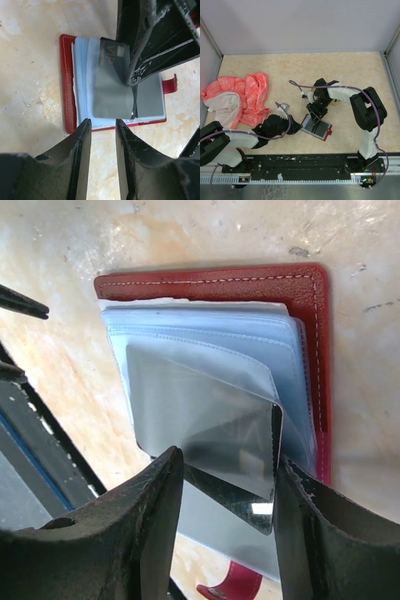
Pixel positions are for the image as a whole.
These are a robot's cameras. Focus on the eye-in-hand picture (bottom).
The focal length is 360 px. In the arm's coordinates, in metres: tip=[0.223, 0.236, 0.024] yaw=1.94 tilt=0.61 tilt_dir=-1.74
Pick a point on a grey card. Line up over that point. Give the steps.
Grey card: at (207, 417)
Where the gripper would land: (225, 452)
Offset right in the image ~ -0.006 m
Offset up in the image ~ 0.018 m
Image right, in the arm's axes = (cos(yaw), sin(yaw)) = (cos(1.94), sin(1.94)) = (-0.361, 0.933)
Image up, in the arm's axes = (-sin(yaw), cos(yaw)) = (-0.933, -0.361)
Move = offset right * image right + offset up * image up = -0.006 * (-0.361, 0.933) + 0.018 * (-0.933, -0.361) = (-0.015, -0.012) m
Goal = tip + move = (0.223, 0.236) + (-0.015, -0.012) = (0.208, 0.224) m
Distance to move = sqrt((-0.015)**2 + (-0.012)**2) = 0.019 m
Lined up before the move (within 0.02 m)? 0.019 < 0.02, so yes
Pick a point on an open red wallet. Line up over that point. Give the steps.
Open red wallet: at (315, 325)
Where the gripper would land: (225, 452)
Offset right in the image ~ 0.027 m
Offset up in the image ~ 0.057 m
Image right, in the arm's axes = (cos(yaw), sin(yaw)) = (cos(1.94), sin(1.94)) = (-0.361, 0.933)
Image up, in the arm's axes = (-sin(yaw), cos(yaw)) = (-0.933, -0.361)
Move = offset right * image right + offset up * image up = 0.027 * (-0.361, 0.933) + 0.057 * (-0.933, -0.361) = (-0.063, 0.005) m
Goal = tip + move = (0.223, 0.236) + (-0.063, 0.005) = (0.160, 0.241) m
Distance to move = sqrt((-0.063)**2 + 0.005**2) = 0.063 m
Lined up before the move (within 0.02 m)? 0.063 >= 0.02, so no
